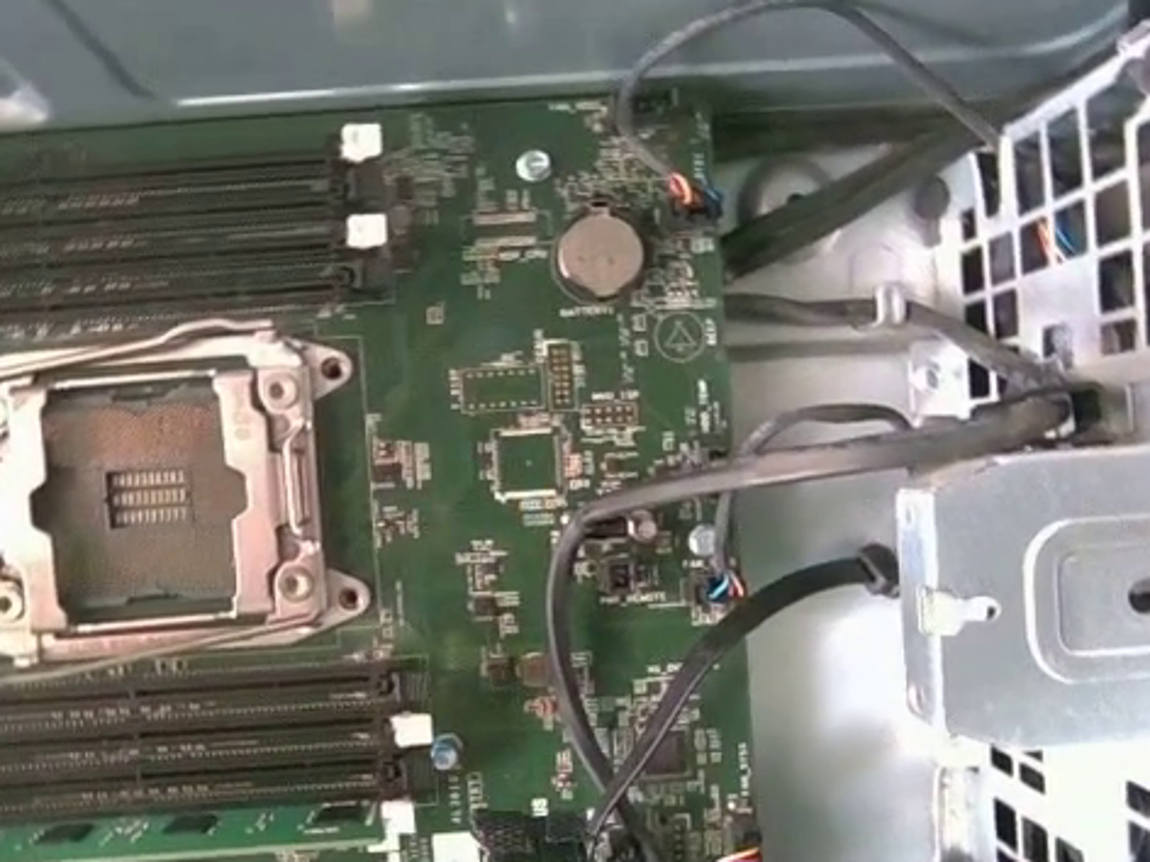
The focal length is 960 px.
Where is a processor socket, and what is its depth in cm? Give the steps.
Position in the image: (144, 468)
Edges: (138, 341), (162, 647)
Size in pixels = sqrt((162 - 138)**2 + (647 - 341)**2) = 307 px
Real size ~ 7.5 cm
Depth = focal length * real size / size in pixels = 960 * 7.5 / 307 = 23.5 cm
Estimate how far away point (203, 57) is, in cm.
20.6
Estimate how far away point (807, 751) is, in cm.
25.4
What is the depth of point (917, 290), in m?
0.256
